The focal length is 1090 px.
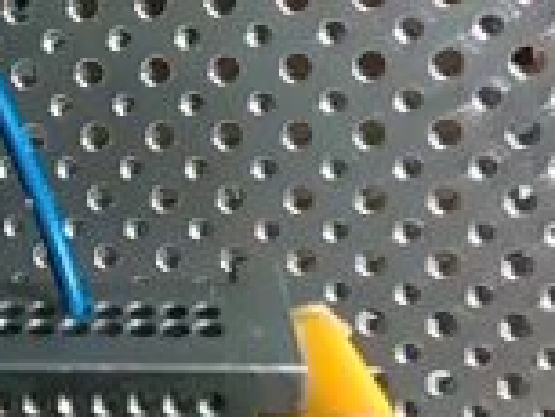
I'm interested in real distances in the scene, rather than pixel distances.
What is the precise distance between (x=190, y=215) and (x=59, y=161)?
4.3cm

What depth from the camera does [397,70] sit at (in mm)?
310

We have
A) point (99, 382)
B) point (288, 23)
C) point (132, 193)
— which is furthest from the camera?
point (132, 193)

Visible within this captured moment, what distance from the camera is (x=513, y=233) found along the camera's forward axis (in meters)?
0.33

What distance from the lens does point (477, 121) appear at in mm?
314

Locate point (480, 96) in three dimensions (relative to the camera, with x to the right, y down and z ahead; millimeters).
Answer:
(55, -31, 314)

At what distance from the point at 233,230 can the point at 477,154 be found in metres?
0.07

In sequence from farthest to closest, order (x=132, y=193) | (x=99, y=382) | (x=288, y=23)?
(x=132, y=193) → (x=288, y=23) → (x=99, y=382)

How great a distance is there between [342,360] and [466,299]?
0.713ft

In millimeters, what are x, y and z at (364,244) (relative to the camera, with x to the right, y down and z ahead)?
(25, 11, 331)

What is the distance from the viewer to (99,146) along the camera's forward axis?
0.33 m

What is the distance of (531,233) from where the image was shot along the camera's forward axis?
12.83 inches

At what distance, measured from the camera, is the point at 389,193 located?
12.77 inches

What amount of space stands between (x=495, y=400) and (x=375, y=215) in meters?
0.07

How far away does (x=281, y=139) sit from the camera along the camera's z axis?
1.051 feet

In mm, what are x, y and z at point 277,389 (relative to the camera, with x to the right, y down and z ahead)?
(0, 18, 113)

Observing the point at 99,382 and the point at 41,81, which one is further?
the point at 41,81

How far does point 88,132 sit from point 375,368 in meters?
0.11

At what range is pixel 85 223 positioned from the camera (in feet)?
1.10

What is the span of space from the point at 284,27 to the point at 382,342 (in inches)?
4.03

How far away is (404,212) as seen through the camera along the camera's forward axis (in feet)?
1.07

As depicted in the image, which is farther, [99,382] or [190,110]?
[190,110]

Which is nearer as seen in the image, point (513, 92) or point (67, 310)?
point (67, 310)
